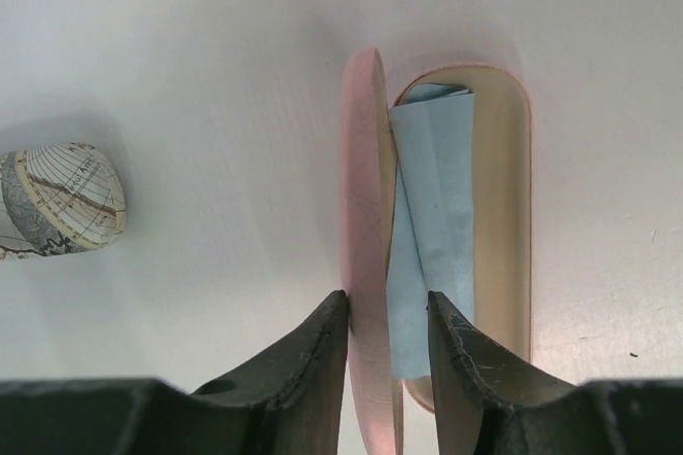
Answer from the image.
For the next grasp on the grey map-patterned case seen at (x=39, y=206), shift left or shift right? left
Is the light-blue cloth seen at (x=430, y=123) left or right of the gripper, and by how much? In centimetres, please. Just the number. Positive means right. 2
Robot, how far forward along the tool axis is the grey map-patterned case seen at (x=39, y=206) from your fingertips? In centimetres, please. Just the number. 9
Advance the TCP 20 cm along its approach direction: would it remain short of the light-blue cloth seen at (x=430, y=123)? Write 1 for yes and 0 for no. 0
